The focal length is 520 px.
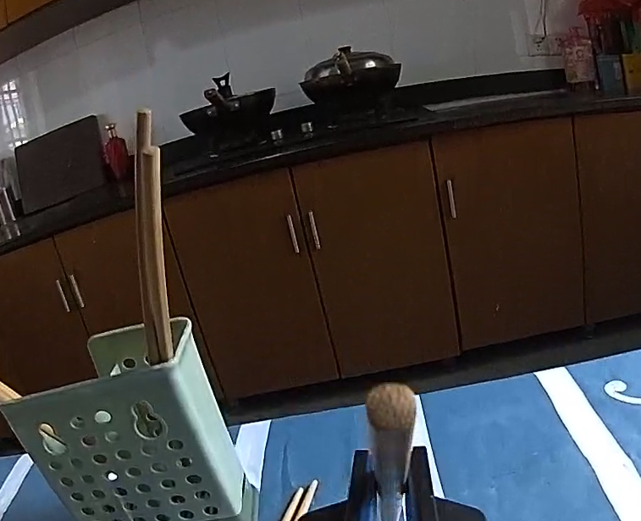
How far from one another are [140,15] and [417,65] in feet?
3.600

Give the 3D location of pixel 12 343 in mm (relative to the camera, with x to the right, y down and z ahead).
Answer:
(-1102, 248, 1607)

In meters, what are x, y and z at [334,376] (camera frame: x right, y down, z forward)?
(0.040, 0.361, 1.611)

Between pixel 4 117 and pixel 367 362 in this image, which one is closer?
pixel 367 362

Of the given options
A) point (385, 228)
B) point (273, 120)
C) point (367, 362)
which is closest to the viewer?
point (385, 228)

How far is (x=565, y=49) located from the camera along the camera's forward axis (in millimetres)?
1720

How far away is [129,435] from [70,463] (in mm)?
55

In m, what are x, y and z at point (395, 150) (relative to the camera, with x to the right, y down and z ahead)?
(0.197, -0.300, 1.388)

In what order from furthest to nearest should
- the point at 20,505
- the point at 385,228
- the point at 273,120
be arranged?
the point at 273,120, the point at 385,228, the point at 20,505

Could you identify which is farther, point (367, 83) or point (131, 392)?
point (367, 83)

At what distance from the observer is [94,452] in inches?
11.35

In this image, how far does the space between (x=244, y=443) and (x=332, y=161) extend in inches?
42.17

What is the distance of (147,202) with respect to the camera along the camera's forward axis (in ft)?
0.721

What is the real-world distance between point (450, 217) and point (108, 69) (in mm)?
1465

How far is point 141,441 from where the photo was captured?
0.940ft

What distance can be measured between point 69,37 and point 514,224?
186.0cm

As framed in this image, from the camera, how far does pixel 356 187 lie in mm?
1422

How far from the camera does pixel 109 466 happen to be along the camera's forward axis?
11.52 inches

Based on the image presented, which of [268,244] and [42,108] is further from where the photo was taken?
[42,108]

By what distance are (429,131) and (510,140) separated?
0.227m

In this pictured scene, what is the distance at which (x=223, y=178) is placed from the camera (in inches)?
56.33

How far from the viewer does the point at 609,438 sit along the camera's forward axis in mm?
320

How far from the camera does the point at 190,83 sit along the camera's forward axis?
1.905 m
